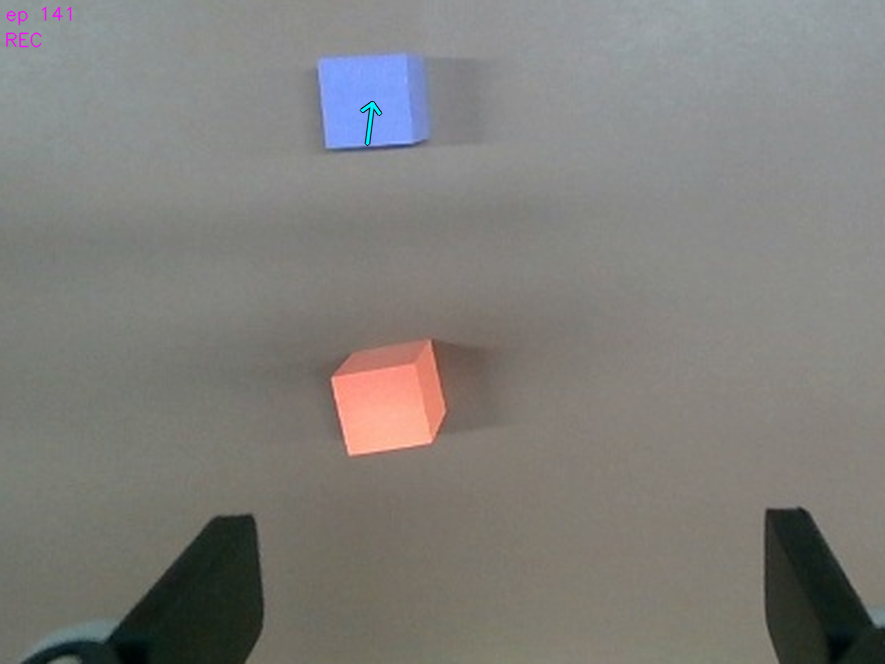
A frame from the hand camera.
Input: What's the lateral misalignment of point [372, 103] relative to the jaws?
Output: 0.116 meters left
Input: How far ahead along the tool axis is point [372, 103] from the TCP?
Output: ~0.421 meters
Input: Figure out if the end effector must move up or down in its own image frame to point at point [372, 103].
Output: up
